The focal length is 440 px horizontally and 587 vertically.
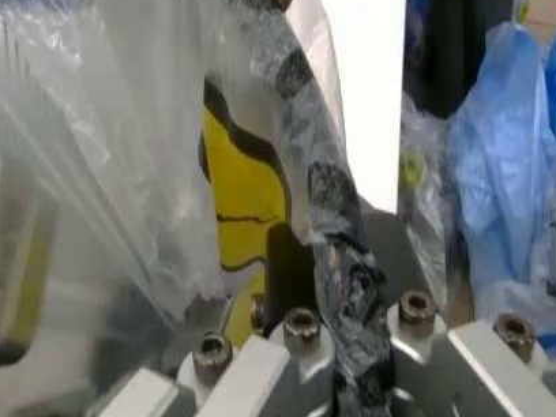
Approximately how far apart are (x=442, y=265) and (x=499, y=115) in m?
0.189

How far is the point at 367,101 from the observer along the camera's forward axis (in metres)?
0.481

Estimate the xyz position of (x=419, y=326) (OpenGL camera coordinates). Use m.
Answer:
(0.029, -0.018, -0.092)

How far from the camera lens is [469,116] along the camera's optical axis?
27.46 inches

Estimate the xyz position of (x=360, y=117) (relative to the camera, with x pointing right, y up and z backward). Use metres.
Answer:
(0.091, 0.075, -0.485)

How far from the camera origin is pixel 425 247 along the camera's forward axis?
0.698m

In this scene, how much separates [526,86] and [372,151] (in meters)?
0.298

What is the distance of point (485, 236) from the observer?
0.678 meters

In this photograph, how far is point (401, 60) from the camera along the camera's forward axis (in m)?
0.475

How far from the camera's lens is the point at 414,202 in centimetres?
70.0

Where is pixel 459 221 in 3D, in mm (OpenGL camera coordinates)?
(285, -14, -693)

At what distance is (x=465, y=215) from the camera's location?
2.209 feet

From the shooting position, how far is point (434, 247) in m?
0.692

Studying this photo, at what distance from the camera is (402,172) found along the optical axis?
27.98 inches
